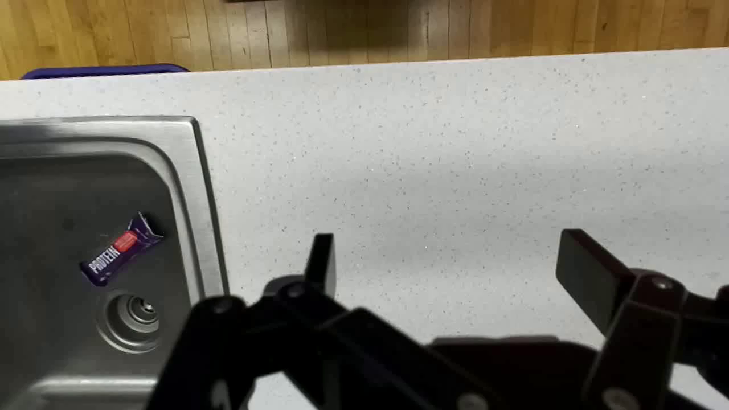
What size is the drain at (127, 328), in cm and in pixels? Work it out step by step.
Real span ≈ 9.6 cm
Endpoints: (124, 351), (133, 295)
Span in pixels = √((133 − 124)² + (351 − 295)²) = 57 px
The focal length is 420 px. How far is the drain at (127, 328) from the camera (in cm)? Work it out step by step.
Distance from the camera = focal length × real span ÷ span in pixels = 420 × 9.6 ÷ 57 = 70.7 cm
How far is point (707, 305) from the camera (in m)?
0.113
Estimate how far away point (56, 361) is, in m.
0.691
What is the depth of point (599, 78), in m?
0.395
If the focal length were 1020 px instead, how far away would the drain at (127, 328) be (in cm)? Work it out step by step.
Distance from the camera = focal length × real span ÷ span in pixels = 1020 × 9.6 ÷ 57 = 171.8 cm
